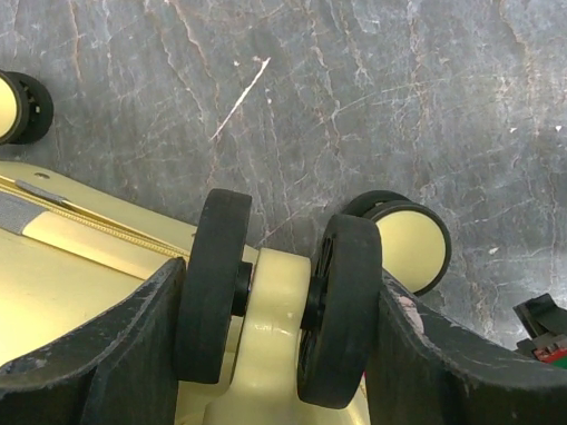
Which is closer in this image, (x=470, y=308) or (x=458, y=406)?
(x=458, y=406)

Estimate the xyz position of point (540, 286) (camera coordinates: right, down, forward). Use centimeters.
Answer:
(15.3, 4.4, 28.7)

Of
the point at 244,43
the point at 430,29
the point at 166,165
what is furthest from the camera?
the point at 166,165

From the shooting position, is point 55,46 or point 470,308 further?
point 55,46

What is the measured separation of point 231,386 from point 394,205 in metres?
0.153

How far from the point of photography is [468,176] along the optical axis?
0.954ft

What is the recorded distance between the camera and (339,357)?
0.389ft

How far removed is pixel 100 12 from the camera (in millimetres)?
348

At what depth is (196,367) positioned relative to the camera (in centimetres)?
11.9

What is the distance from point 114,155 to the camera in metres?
0.357

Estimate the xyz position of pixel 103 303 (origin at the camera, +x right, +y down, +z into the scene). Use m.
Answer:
(-0.071, 0.036, 0.188)

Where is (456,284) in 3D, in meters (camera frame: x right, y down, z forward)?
(0.107, 0.045, 0.300)

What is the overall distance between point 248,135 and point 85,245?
147mm

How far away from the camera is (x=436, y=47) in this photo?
288 millimetres

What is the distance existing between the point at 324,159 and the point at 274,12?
0.102m

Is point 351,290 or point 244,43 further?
point 244,43

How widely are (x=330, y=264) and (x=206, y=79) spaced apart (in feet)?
0.773

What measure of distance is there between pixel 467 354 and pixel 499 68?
247 mm

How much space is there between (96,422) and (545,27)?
30.0 centimetres

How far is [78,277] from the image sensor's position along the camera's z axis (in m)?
0.199

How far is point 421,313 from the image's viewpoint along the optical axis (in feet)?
0.332

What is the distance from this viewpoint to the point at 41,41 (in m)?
0.364

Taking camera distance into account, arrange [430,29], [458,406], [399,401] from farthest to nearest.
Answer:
1. [430,29]
2. [399,401]
3. [458,406]
